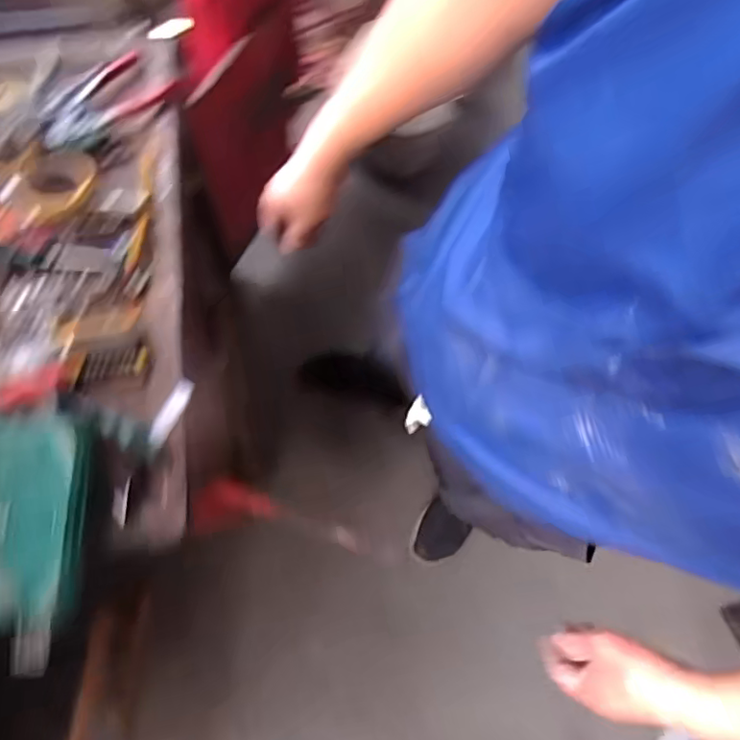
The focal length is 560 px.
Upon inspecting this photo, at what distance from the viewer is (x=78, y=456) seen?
577mm

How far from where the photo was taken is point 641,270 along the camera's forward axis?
8.51 inches

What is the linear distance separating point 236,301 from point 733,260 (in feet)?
4.28

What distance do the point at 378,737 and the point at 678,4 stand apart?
155.9 centimetres

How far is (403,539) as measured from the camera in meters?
1.62

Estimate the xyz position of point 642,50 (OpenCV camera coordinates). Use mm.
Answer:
(86, -104, 195)

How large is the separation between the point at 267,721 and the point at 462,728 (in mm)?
460

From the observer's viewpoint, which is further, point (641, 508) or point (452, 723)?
point (452, 723)

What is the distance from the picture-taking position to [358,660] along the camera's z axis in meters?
1.43

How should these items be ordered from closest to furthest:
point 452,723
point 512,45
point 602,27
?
point 602,27 < point 512,45 < point 452,723

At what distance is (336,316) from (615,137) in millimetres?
1361

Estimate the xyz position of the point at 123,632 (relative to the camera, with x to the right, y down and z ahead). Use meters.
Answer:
(-0.599, 0.629, 1.285)

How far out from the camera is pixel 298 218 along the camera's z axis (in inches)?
24.15

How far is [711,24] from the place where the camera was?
176mm

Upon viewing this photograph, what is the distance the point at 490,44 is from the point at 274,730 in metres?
1.48

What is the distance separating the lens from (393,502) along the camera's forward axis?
5.448ft

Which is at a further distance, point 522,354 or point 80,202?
point 80,202

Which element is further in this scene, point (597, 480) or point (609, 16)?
point (597, 480)

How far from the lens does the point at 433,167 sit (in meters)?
1.57

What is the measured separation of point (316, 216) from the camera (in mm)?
607

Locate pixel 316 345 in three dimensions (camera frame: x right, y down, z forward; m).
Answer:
(-0.165, -0.071, 1.580)

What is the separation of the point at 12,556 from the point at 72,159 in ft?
1.58

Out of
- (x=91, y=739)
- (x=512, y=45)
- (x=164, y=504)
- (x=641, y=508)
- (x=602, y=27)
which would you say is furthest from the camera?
(x=91, y=739)
